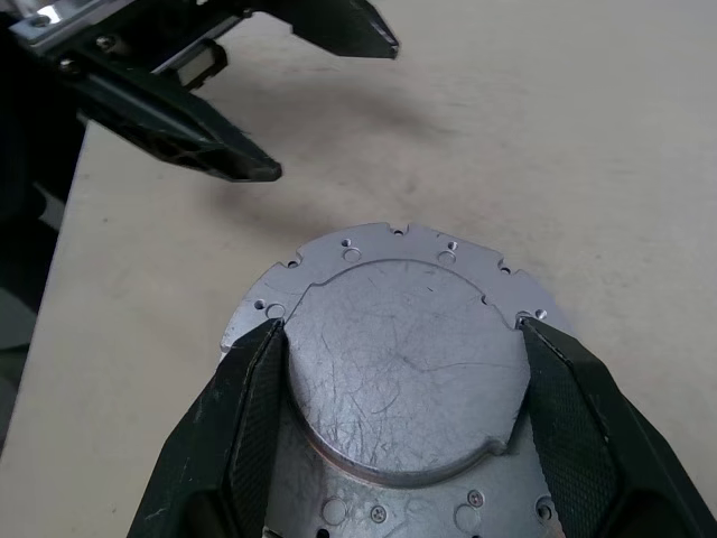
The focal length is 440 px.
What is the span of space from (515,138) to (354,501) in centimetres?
18.3

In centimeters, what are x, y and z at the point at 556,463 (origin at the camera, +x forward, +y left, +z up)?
(8.0, -3.7, -3.5)

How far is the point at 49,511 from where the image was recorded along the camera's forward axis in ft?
0.396

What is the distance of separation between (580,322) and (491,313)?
65 millimetres

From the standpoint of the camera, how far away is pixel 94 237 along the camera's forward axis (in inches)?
7.17

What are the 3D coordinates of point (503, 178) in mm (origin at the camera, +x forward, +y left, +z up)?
(195, -67, 40)

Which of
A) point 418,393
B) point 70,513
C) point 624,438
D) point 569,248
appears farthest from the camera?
point 569,248

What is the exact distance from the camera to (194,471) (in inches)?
2.47

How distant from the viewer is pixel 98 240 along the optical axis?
0.181 metres

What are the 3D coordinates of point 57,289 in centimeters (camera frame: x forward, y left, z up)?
(16.6, 11.1, -0.7)

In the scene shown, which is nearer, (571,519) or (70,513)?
(571,519)

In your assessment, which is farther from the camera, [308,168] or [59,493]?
[308,168]

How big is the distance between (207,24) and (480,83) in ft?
0.459

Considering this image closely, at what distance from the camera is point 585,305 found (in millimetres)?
154

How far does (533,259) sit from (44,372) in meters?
0.176

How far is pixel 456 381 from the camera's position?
0.307 ft

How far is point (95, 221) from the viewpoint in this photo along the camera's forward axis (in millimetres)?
187

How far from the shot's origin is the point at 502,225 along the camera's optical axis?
0.179 m

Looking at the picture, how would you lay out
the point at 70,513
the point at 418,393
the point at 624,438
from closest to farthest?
1. the point at 624,438
2. the point at 418,393
3. the point at 70,513

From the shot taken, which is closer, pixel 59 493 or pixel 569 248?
pixel 59 493

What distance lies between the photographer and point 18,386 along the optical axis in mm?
147

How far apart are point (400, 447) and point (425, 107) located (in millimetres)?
184

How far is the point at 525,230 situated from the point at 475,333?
0.092 metres
